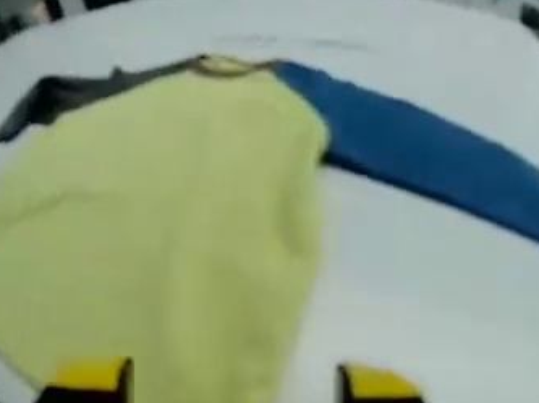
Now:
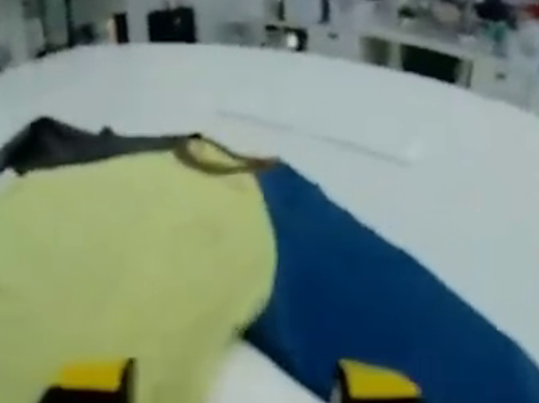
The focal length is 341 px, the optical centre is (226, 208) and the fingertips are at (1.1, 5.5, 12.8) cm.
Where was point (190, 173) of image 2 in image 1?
[213, 81]
